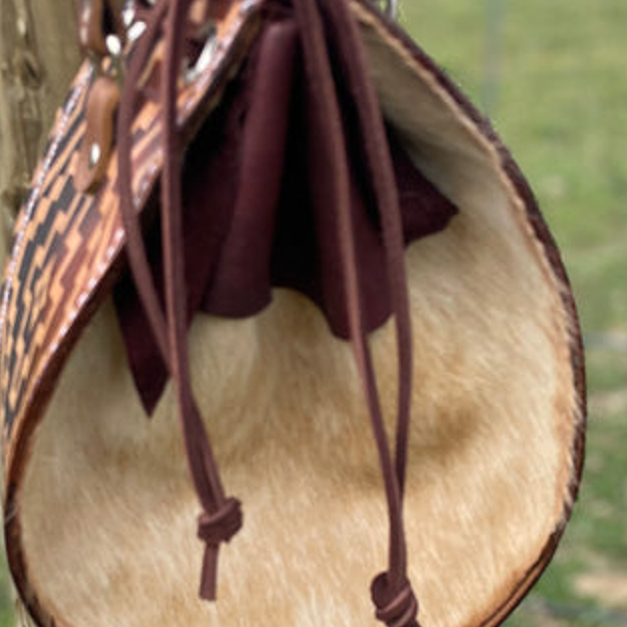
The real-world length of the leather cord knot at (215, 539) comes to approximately 36 millimeters.
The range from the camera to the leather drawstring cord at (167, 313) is 625 millimeters.
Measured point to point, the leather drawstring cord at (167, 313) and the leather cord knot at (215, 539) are 80 millimeters apart.
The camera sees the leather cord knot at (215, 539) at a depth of 628 millimeters.
